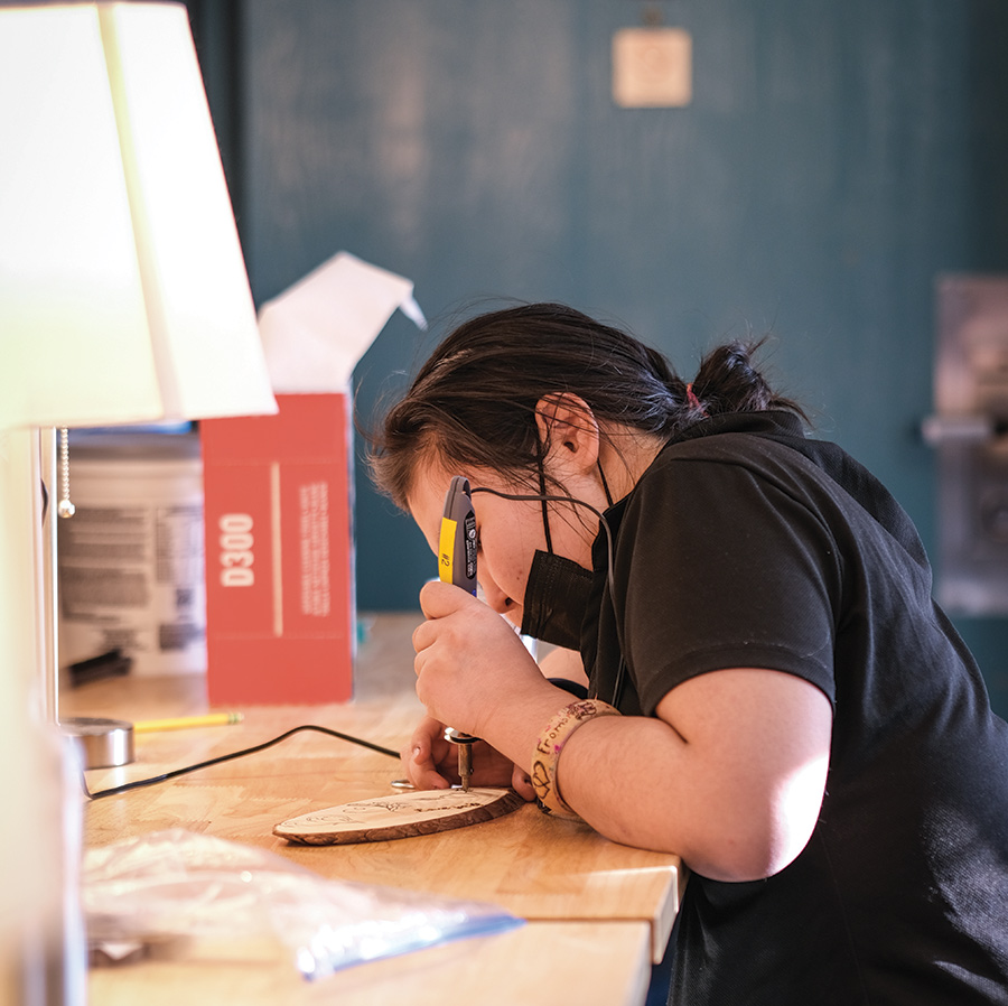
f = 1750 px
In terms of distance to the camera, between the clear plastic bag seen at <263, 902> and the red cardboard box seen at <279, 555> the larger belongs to the red cardboard box.
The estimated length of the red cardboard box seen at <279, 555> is 27.0 cm.
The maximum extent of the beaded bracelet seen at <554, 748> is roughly 6.8 cm.
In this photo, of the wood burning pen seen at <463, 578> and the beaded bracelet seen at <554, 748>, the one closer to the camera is the beaded bracelet.
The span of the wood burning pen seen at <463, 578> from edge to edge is 2.4 cm.
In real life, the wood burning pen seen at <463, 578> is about 21.9 cm long.
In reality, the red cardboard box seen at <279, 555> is 12.6 cm wide.
